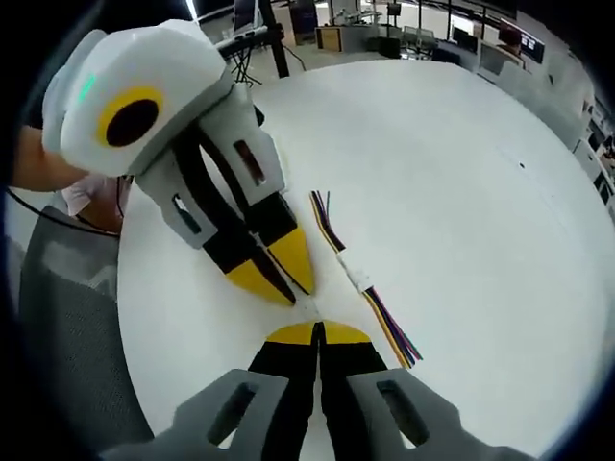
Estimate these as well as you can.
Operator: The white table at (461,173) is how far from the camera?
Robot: 7.0 inches
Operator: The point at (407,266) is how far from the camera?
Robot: 5.5 inches
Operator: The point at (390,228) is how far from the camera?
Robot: 6.2 inches
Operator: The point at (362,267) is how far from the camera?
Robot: 5.7 inches
